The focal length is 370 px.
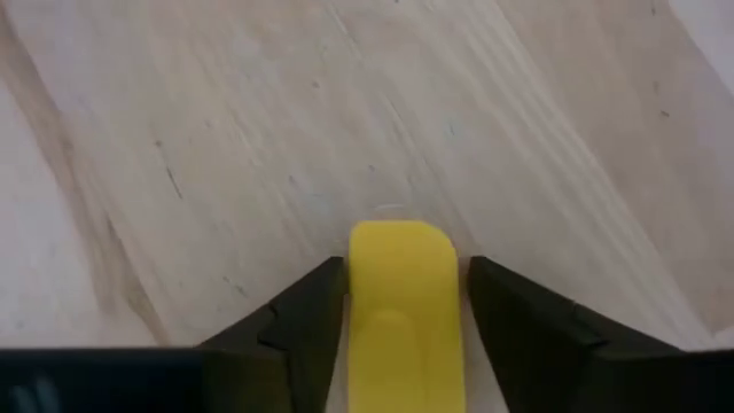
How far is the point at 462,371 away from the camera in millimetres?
95

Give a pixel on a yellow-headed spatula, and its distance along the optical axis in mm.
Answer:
[404, 310], 97 mm

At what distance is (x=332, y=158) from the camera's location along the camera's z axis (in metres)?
0.104

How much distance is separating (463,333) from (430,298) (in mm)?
15

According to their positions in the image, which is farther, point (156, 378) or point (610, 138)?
point (610, 138)

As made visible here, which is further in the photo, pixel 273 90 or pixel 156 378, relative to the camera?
pixel 273 90

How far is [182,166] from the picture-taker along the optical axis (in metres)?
0.102

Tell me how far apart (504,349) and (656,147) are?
0.075 m

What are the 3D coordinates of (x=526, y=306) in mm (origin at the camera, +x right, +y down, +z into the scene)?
(32, 20, 75)

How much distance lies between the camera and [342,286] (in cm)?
9.5

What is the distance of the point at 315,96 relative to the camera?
0.103 m

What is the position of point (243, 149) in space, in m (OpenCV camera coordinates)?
(-0.035, -0.016, 0.102)

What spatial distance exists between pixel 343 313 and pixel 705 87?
4.79 inches

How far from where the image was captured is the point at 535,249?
10.5cm

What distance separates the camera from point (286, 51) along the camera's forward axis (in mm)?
102

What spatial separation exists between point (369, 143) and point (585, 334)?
68 mm

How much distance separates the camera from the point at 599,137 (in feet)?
0.346
